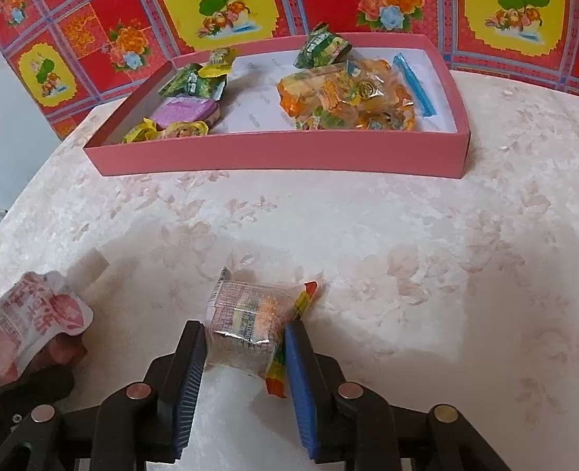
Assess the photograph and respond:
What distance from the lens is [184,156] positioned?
0.675 ft

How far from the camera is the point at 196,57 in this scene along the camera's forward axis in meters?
0.310

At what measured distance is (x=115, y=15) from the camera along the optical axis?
26.3 cm

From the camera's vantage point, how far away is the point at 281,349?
0.120 meters

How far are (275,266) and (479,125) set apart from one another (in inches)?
7.28

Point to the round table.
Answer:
(455, 262)

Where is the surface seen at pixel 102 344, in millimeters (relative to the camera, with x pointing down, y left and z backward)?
(59, 100, -145)

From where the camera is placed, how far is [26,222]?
232 millimetres

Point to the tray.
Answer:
[277,155]

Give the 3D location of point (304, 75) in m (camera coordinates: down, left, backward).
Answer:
(-0.126, -0.015, -0.231)

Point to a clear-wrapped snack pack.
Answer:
(251, 314)

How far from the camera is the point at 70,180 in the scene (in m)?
0.255

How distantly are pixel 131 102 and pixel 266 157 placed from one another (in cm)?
18.2

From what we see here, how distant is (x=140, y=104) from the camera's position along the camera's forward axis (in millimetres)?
282

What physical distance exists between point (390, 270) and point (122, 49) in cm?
37.9

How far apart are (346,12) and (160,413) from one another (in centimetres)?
32.8

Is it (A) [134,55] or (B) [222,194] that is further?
(A) [134,55]

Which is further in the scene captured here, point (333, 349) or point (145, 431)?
point (333, 349)

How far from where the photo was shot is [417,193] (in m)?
0.171

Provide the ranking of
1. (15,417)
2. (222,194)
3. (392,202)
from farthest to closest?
(222,194)
(392,202)
(15,417)
